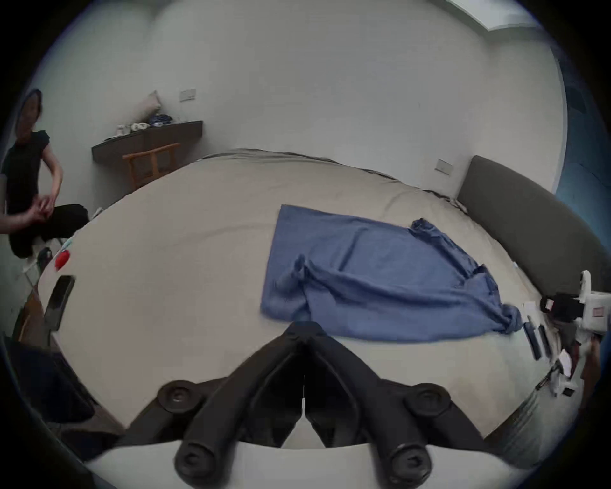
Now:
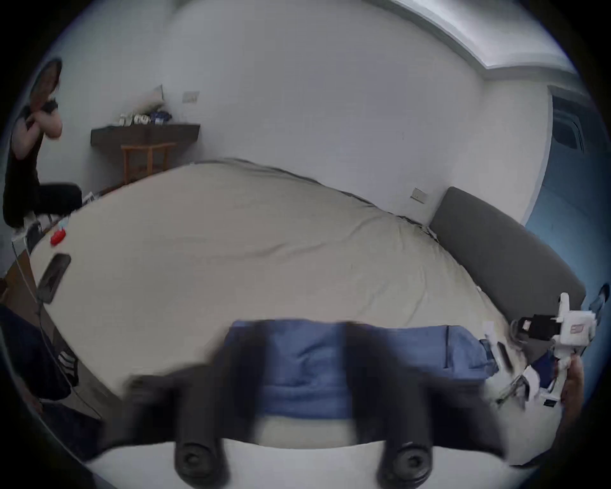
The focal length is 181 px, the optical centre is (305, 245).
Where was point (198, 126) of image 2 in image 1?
[200, 122]
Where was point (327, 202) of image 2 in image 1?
[350, 181]
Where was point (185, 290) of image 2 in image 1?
[194, 303]
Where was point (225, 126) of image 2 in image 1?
[229, 117]
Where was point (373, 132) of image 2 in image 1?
[386, 103]
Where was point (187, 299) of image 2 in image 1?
[197, 314]
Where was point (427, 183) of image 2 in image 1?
[450, 153]
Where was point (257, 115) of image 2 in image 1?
[261, 101]
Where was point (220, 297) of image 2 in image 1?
[236, 308]
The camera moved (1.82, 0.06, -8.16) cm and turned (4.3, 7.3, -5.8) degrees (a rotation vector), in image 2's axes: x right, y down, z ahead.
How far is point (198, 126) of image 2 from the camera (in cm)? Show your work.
Same point in image 1: (200, 122)
Lens distortion: too large to triangulate
Depth by eye ~ 112.7 cm
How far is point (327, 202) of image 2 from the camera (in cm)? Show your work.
Same point in image 1: (350, 181)
Lens distortion: small
Corrected for the turn = (350, 181) rotated by (-4.3, -7.3, 5.8) degrees = (331, 201)
Disparity in x = 331 - 327 = 4 px, too small to triangulate
Depth by eye ~ 102.0 cm
